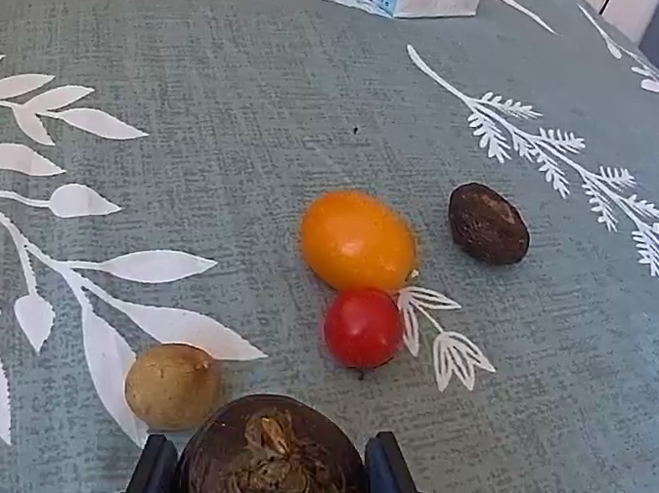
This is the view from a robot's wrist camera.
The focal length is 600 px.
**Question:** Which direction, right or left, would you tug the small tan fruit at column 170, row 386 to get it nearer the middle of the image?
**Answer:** Right

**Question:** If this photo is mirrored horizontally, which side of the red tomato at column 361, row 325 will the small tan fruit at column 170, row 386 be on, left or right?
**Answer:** Right

